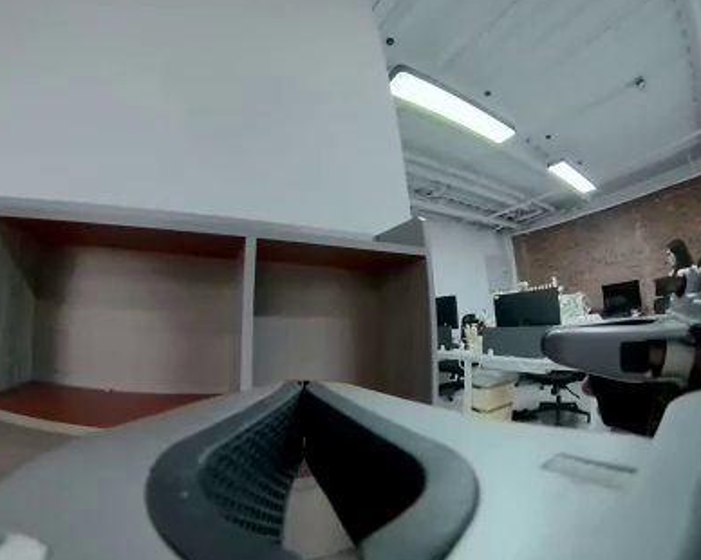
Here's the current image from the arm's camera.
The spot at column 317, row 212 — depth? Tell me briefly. Somewhere near 0.46 meters.
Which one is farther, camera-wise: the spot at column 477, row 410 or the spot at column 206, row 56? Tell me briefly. The spot at column 477, row 410.
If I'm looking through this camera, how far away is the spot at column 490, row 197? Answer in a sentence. The depth is 3.68 meters.
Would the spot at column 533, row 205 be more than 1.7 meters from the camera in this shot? yes
